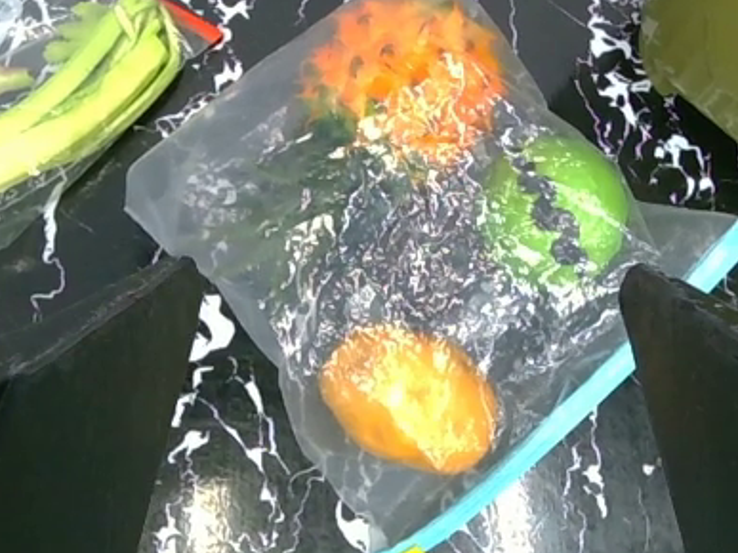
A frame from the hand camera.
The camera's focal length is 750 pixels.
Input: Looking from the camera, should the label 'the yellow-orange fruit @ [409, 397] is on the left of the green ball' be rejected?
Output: no
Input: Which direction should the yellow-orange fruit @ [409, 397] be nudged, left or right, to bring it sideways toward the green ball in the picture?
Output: right
